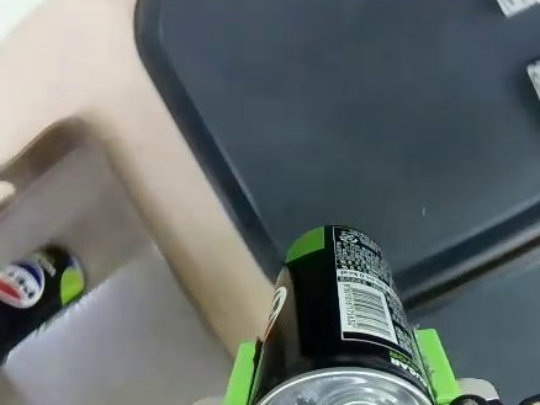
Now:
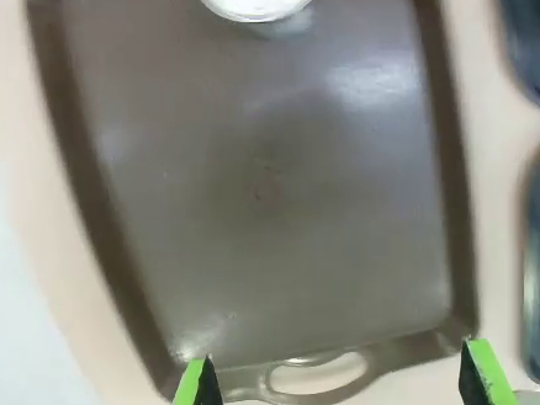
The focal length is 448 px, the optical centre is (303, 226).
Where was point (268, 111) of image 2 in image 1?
[95, 354]
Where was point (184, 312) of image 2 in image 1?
out of view
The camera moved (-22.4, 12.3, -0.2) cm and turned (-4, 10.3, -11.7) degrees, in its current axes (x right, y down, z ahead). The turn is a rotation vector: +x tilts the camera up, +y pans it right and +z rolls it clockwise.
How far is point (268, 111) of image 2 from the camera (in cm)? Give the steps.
Match in image 1: (95, 354)
Lens distortion: too large to triangulate
Depth ≈ 30.8 cm
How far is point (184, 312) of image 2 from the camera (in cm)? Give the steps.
Match in image 1: out of view, so can't triangulate
Depth ≈ 36.7 cm
